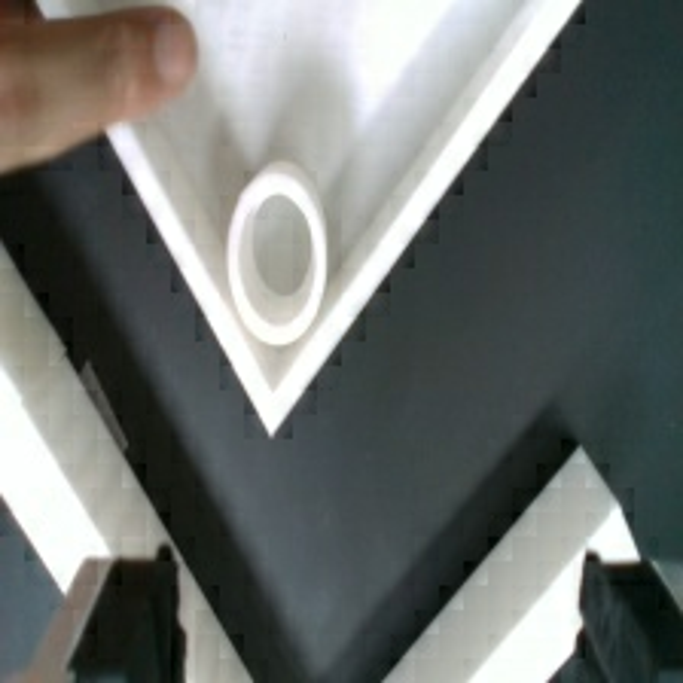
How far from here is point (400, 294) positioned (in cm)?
19.3

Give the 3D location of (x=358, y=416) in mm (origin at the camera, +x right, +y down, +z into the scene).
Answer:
(5, 19, 202)

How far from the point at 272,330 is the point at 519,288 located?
0.100 m

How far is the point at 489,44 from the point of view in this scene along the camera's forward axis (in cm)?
17.7

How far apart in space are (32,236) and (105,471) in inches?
2.28

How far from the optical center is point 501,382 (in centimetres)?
20.1

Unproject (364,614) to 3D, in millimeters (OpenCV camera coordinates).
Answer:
(8, 71, 218)

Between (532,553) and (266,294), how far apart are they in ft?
0.406

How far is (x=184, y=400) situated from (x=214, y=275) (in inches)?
1.79

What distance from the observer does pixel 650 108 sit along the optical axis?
18.5 cm

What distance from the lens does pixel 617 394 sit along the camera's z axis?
20.4 centimetres

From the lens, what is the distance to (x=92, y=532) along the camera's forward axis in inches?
7.25

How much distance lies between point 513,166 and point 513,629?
0.337ft

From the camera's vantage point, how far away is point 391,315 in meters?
0.195

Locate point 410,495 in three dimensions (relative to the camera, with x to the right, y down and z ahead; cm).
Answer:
(2.8, 3.9, 20.8)

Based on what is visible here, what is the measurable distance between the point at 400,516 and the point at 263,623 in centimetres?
6.8

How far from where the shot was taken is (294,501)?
0.207 meters

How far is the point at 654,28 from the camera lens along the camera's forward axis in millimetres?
180
